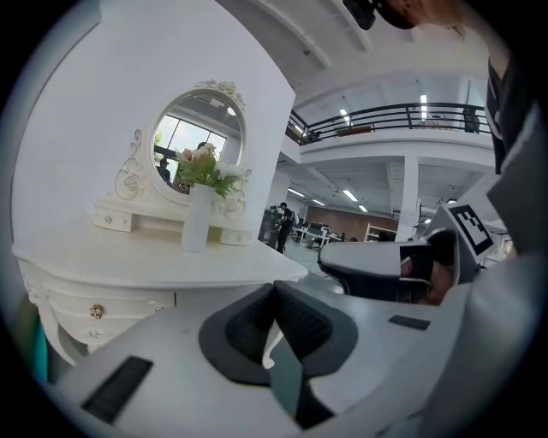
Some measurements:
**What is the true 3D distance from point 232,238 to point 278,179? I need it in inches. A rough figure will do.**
160

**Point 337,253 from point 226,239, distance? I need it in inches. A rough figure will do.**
22

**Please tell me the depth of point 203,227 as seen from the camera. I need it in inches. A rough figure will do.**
16

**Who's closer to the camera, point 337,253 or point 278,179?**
point 337,253

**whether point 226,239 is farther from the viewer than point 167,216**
Yes.

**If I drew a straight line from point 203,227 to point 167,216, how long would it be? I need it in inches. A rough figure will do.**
7

